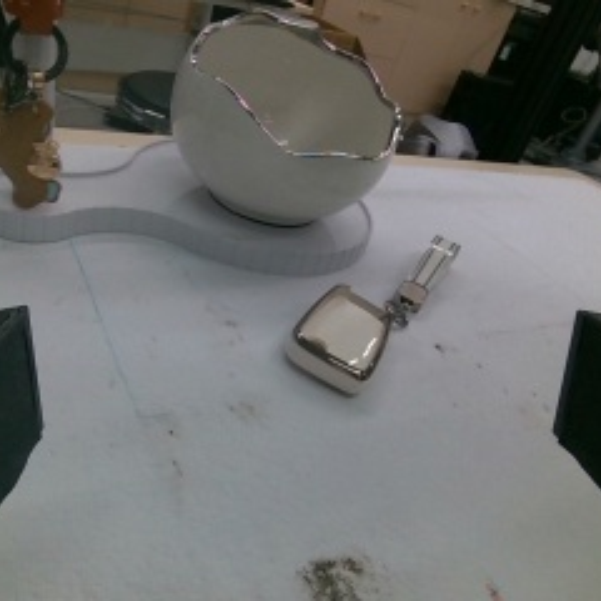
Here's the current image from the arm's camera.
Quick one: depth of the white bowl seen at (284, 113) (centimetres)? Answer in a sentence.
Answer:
The depth is 37.2 centimeters.
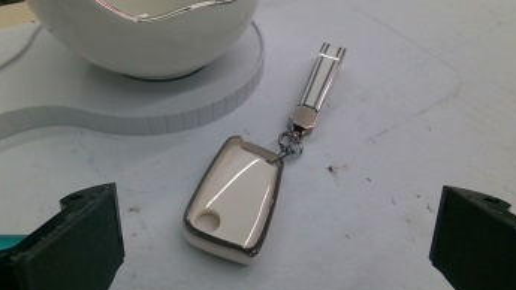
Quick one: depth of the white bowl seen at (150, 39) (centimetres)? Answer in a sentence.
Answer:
The depth is 16.0 centimeters.
